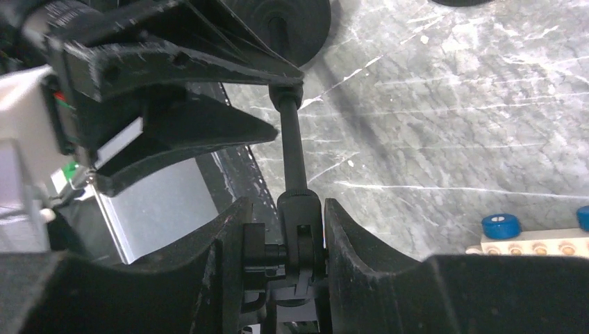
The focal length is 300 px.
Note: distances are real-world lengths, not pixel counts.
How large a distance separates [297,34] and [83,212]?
2.828 feet

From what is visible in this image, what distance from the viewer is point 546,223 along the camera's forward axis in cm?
25.0

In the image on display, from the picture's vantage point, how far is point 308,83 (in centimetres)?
35.1

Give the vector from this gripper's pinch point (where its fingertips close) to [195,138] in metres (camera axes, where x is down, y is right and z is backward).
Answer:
(-0.036, -0.063, -0.049)

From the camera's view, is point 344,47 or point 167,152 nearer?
point 167,152

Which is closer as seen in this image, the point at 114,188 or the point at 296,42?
the point at 114,188

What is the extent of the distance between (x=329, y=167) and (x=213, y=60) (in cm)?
22.2

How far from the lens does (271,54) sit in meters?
0.196

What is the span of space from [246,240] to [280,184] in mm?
285

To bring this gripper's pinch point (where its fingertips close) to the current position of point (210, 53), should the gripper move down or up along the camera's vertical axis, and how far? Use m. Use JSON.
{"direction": "up", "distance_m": 0.082}

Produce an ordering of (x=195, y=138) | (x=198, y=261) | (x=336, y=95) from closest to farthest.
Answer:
1. (x=198, y=261)
2. (x=195, y=138)
3. (x=336, y=95)

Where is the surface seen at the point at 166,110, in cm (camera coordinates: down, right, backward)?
(-3.7, -9.1, -20.3)

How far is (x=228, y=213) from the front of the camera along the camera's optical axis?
0.118 m

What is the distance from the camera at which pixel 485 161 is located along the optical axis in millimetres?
266

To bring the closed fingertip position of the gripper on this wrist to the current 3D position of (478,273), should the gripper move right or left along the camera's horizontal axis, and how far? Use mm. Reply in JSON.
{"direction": "right", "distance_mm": 25}

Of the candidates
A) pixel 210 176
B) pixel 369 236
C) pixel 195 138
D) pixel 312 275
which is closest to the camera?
pixel 369 236

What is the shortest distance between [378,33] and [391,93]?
0.198 ft

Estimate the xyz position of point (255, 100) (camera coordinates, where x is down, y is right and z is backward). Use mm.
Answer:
(-87, -60, -403)

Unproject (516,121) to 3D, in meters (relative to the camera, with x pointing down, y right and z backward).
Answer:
(-0.036, 0.179, -0.247)

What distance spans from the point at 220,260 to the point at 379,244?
4.6 cm

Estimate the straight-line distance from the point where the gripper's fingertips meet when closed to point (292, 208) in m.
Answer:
0.015

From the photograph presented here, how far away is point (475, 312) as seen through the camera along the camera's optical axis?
0.097 ft

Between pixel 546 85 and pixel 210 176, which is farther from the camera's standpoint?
pixel 210 176

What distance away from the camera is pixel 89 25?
5.24 inches

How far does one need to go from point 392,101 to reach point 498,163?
110mm

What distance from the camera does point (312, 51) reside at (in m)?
0.332

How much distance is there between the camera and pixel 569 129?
229 millimetres
